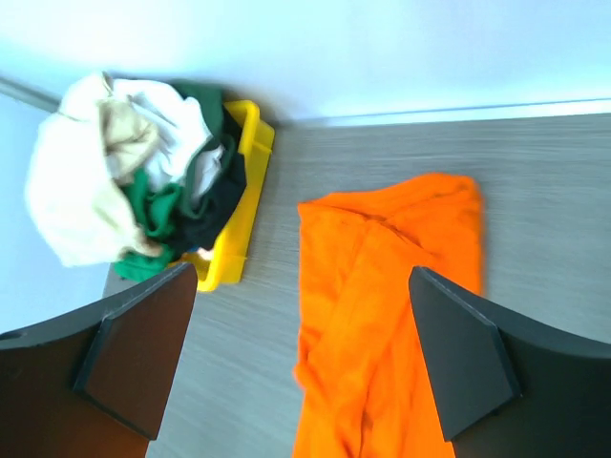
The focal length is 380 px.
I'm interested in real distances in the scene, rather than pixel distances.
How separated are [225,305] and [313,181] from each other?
0.21m

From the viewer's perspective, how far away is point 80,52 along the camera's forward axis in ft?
1.44

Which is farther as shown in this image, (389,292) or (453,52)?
(389,292)

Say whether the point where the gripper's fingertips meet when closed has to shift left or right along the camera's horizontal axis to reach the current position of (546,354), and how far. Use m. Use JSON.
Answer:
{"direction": "right", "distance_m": 0.045}

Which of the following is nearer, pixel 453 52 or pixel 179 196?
pixel 453 52

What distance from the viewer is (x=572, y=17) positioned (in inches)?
9.50

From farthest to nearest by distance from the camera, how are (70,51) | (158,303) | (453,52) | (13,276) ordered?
(13,276), (70,51), (453,52), (158,303)

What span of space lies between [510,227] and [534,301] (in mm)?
66

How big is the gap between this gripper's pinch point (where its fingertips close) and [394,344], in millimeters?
244

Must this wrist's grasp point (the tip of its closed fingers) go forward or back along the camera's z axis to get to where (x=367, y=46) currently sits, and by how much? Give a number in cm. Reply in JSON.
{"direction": "forward", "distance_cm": 16.5}

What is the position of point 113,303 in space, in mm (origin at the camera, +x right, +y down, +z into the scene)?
(-51, 20, 98)

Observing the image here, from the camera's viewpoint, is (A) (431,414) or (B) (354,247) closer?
(A) (431,414)

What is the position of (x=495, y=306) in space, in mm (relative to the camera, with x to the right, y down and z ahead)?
(50, 21, 99)

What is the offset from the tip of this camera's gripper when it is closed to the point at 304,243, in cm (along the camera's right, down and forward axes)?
(-0.1, 0.0, 29.9)

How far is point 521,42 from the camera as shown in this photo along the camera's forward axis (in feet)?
0.89

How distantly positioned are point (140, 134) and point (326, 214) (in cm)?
23.3

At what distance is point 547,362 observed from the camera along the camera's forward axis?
0.07 meters

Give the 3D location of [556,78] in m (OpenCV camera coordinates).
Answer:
(0.205, -0.123, 0.305)

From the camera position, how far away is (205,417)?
49.4 cm

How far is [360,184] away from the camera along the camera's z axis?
42.7 cm

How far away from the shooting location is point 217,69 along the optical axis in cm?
41.0

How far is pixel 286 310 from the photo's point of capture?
45.1 cm

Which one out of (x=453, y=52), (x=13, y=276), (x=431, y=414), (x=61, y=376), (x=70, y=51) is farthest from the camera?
(x=13, y=276)

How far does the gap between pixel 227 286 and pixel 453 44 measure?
0.39 m

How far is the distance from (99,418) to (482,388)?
0.289 feet

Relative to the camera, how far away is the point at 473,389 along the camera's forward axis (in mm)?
93

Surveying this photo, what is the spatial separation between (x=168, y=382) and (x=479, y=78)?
33.7cm
